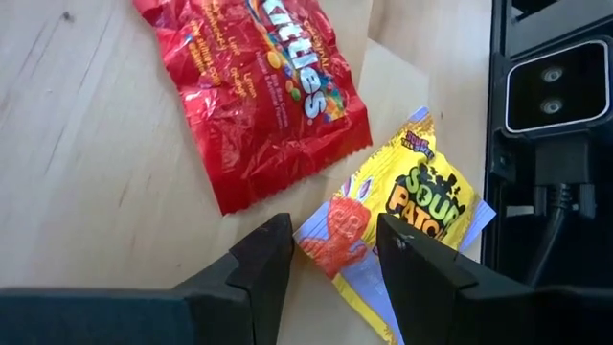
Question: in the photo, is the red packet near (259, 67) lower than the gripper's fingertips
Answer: no

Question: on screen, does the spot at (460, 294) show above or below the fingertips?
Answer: below

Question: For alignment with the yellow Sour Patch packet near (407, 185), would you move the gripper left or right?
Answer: right

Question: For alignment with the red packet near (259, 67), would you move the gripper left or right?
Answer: left

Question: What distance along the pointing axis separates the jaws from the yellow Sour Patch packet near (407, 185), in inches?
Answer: 0.8 in

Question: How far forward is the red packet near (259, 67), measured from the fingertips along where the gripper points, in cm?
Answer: 1.0 cm

